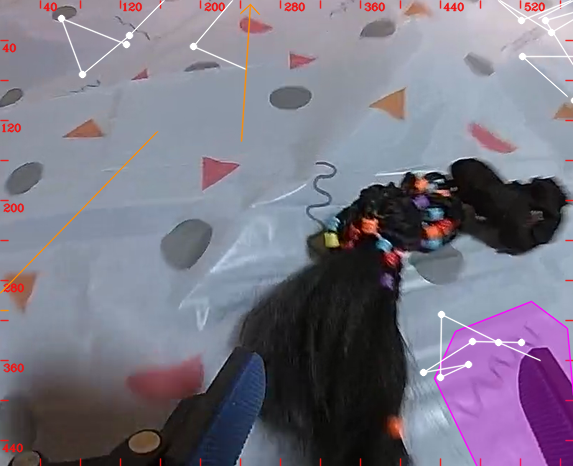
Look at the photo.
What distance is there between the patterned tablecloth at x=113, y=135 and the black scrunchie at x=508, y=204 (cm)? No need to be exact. Around 26 centimeters.
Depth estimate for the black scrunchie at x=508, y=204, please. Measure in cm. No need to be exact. Around 21 centimeters.
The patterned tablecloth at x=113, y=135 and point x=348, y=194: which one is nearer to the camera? Point x=348, y=194.
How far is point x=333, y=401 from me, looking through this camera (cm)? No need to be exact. Around 17 centimeters.
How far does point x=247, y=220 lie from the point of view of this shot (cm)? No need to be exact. Around 24 centimeters.
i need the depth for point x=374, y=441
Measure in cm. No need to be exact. Around 16 centimeters.
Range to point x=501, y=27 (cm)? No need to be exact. Around 36 centimeters.
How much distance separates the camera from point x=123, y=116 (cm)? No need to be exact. Around 30 centimeters.
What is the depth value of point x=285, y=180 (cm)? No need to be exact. Around 25 centimeters.
